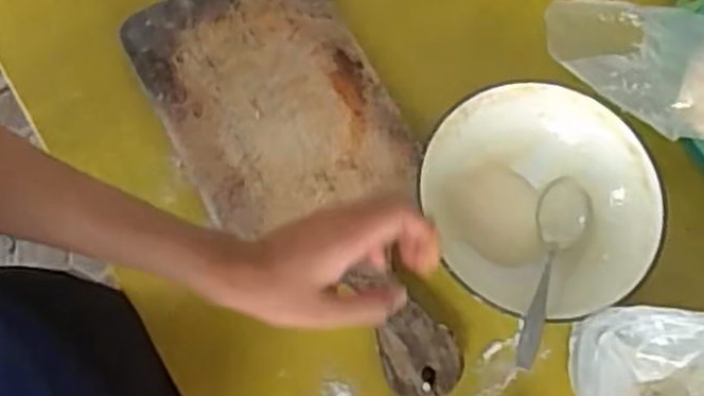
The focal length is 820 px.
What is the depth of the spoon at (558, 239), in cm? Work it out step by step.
Edges: (560, 177), (530, 369)
Physical size across the line of sight ≈ 13.9 cm
Size in the image = √((560 − 530)² + (369 − 177)²) = 194 px
Depth = focal length × physical size ÷ size in the image = 820 × 13.9 ÷ 194 = 58.8 cm
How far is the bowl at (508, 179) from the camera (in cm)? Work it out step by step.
Edges: (419, 199), (665, 199)
Physical size across the line of sight ≈ 18.2 cm
Size in the image = 665 − 419 = 246 px
Depth = focal length × physical size ÷ size in the image = 820 × 18.2 ÷ 246 = 60.7 cm
